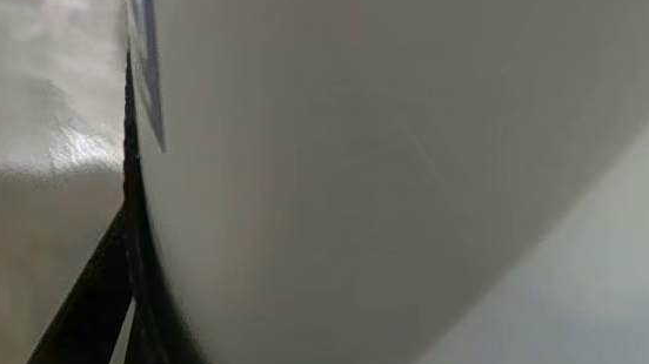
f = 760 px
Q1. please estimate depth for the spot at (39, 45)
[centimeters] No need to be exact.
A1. around 32 centimeters

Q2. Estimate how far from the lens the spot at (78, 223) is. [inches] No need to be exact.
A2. around 12 inches

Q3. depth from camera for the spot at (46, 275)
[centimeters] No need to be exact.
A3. around 29 centimeters

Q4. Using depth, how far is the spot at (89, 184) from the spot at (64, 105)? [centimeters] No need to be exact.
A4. around 4 centimeters

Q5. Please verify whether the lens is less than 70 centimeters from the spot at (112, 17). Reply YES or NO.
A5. YES

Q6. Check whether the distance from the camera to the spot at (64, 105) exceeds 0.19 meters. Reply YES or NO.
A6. YES

